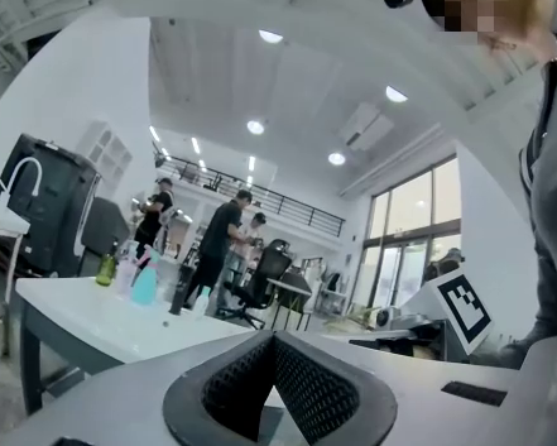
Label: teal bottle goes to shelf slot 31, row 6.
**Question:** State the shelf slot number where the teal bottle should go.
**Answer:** The teal bottle should go to shelf slot 31.

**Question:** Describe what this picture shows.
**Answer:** A wide-angle view shows a bright white workshop with bottles on a table, several people standing in the background, an office chair, tall windows and a black-and-white marker board.

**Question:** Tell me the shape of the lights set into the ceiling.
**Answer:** The lights set into the ceiling are round.

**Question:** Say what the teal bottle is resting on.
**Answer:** The teal bottle is on a white table.

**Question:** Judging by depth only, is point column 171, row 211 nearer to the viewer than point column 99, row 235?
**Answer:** no

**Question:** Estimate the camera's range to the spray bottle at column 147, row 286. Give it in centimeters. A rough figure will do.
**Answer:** about 55 centimeters

